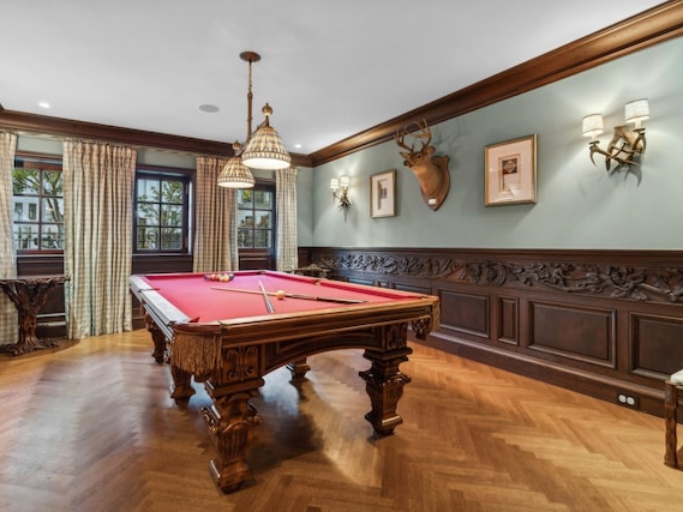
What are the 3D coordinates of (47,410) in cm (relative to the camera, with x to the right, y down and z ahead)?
(-209, 110, 258)

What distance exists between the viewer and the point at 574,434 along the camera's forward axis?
93.1 inches

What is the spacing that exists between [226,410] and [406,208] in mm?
3501

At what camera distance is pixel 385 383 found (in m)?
2.36

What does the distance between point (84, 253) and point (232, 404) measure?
13.2 ft

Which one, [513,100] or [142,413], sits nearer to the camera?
[142,413]

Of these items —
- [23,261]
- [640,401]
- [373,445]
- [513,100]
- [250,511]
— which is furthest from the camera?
[23,261]

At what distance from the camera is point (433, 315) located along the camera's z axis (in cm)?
228

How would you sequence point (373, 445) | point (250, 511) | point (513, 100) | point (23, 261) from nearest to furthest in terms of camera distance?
point (250, 511) < point (373, 445) < point (513, 100) < point (23, 261)

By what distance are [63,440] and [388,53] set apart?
11.8 feet

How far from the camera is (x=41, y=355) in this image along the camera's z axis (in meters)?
3.87

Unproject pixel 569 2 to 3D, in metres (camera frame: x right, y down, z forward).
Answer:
(1.49, -1.65, 2.45)

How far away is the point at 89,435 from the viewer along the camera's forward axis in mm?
2250

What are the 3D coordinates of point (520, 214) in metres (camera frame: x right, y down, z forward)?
(1.66, -0.39, 3.47)

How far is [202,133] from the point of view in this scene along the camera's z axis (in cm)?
517

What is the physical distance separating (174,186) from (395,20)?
4123mm

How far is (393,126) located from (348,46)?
1889mm

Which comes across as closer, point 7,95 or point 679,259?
point 679,259

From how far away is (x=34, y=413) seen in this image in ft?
8.33

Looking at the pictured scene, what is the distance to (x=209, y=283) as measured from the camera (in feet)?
11.2

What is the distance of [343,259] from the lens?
5819mm

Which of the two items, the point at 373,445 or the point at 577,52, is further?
the point at 577,52

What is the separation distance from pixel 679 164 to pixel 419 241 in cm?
241
